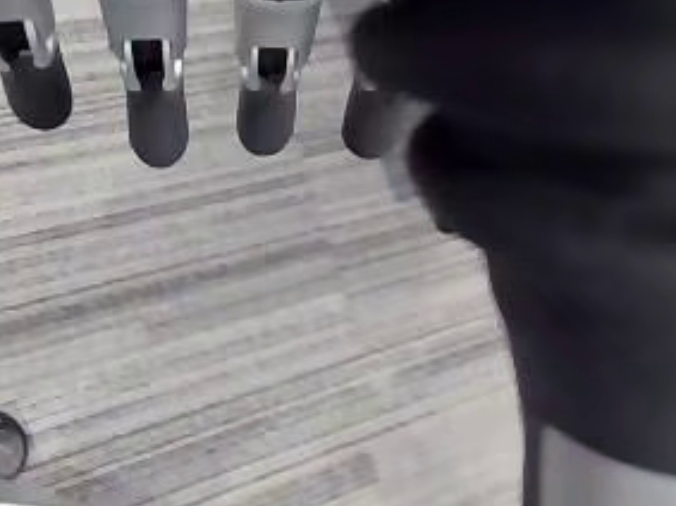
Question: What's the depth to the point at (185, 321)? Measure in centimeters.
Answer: 61.8 centimetres.

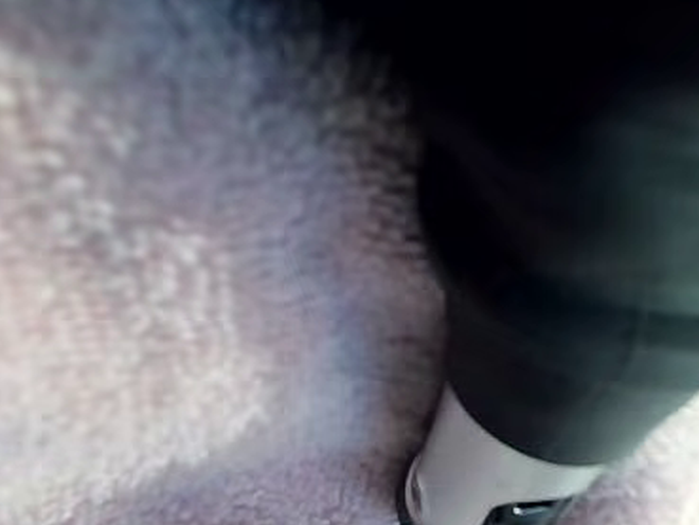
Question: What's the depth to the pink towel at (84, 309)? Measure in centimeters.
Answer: 9.0 centimetres.

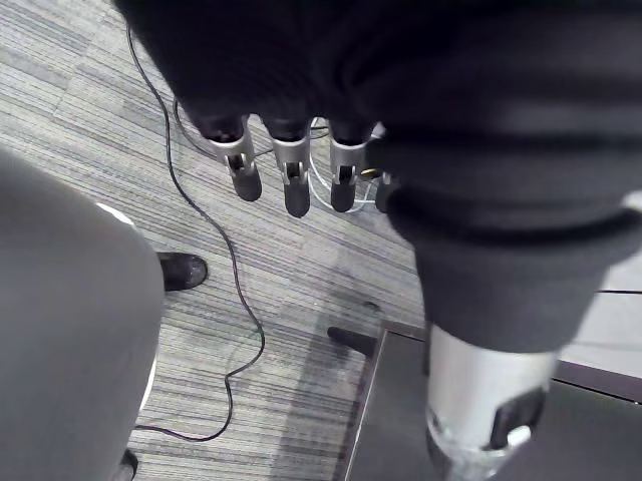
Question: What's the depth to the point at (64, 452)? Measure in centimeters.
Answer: 12.0 centimetres.

